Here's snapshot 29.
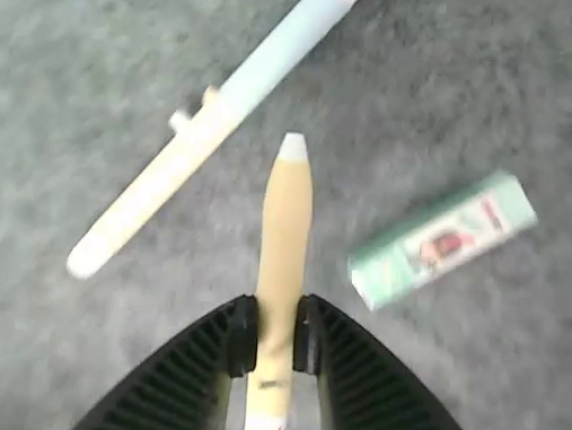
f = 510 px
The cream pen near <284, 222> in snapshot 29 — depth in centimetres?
12.1
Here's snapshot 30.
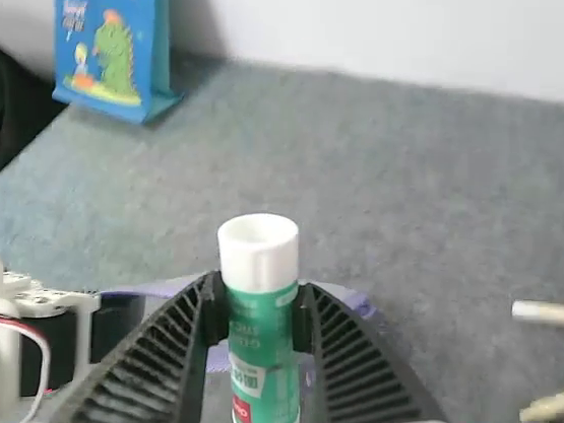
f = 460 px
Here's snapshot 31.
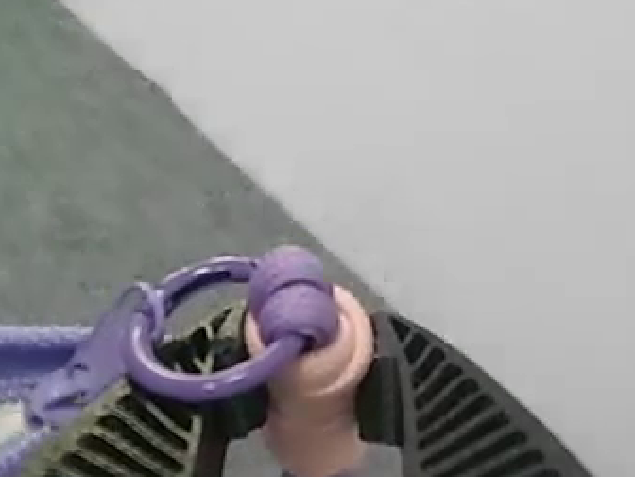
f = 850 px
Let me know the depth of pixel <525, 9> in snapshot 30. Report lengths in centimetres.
41.9
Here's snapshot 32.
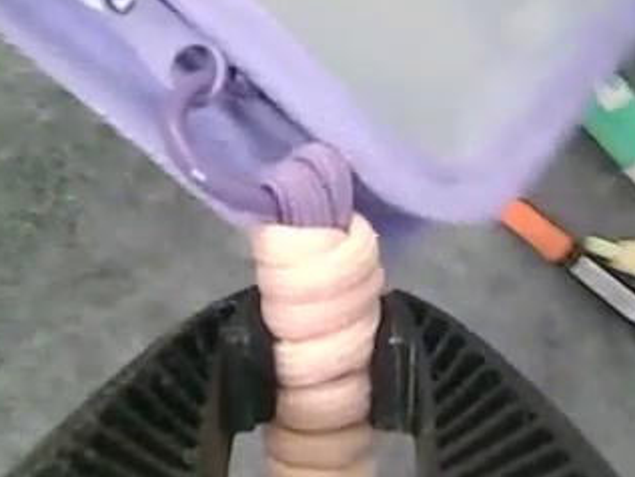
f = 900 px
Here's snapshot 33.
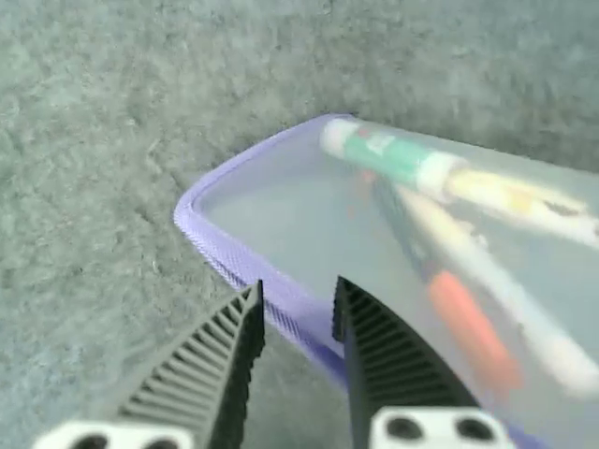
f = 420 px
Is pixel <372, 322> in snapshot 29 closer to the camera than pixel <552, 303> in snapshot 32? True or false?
true
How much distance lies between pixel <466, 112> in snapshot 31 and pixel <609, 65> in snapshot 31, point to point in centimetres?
8.2
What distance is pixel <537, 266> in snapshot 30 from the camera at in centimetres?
37.4
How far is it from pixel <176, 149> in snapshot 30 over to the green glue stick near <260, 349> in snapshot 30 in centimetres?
48.7
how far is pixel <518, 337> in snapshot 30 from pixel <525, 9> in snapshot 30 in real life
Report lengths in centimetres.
29.3
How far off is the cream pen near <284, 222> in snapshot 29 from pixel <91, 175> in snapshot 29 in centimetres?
9.6
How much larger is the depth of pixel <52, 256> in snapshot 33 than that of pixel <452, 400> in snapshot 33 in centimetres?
15.3
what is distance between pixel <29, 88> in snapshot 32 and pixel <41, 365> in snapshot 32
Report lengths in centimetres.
8.6
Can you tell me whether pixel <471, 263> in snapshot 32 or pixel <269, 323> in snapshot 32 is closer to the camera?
pixel <269, 323> in snapshot 32
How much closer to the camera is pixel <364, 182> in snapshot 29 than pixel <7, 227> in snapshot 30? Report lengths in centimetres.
39.0
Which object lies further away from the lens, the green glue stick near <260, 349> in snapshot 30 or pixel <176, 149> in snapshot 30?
pixel <176, 149> in snapshot 30
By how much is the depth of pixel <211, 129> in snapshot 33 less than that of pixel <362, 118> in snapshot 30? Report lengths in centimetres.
29.0
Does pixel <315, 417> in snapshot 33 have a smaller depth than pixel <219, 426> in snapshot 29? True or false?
false
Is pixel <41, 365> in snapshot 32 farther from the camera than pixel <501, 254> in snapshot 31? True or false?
false
